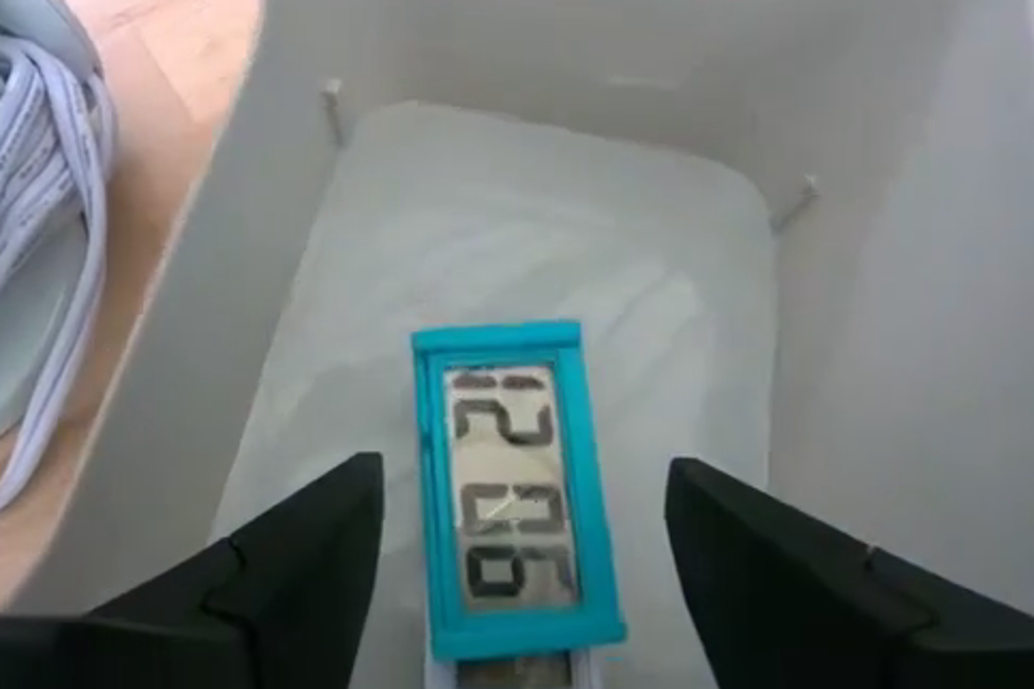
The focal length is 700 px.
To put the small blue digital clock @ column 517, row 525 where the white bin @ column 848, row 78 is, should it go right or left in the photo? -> Right.
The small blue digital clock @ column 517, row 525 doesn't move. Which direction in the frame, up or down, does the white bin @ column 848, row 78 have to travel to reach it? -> Down.
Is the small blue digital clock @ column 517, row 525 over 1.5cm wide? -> Yes.
